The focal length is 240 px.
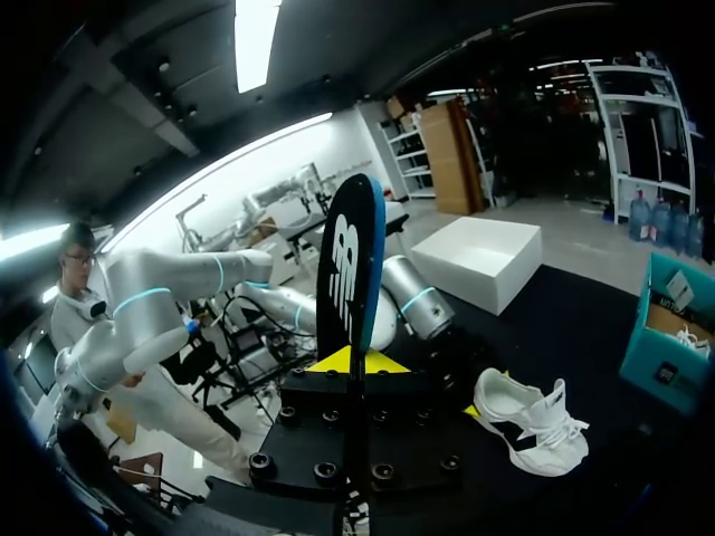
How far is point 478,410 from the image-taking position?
1.112ft

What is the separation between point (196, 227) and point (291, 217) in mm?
1973

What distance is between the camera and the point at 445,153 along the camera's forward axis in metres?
3.170

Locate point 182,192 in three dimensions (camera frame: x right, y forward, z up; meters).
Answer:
(-3.509, 3.586, 1.408)

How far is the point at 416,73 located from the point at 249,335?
4.846m

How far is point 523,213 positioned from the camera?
2.584 metres

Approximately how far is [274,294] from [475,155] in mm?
3508

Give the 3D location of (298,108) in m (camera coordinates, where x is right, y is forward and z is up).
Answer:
(-1.256, 4.040, 3.207)

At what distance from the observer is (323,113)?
425.5 cm

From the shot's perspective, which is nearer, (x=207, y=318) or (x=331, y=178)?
(x=207, y=318)

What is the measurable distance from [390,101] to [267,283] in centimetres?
509.9

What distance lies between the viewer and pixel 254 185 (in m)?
4.110

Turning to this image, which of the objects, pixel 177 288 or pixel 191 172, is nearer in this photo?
pixel 177 288

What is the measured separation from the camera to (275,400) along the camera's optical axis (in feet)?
5.104

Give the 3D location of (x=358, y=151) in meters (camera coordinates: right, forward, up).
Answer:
(-0.031, 4.766, 2.449)

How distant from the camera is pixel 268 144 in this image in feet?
13.282

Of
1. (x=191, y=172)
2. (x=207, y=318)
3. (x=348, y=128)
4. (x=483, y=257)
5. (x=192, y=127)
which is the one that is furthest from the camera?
(x=348, y=128)

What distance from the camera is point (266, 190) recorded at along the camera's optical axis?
139.9 centimetres

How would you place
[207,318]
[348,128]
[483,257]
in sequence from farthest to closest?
[348,128] > [207,318] > [483,257]

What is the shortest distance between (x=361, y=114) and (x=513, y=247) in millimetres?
5033

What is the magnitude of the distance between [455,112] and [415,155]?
203.0 cm

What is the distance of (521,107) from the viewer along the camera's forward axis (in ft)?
8.847
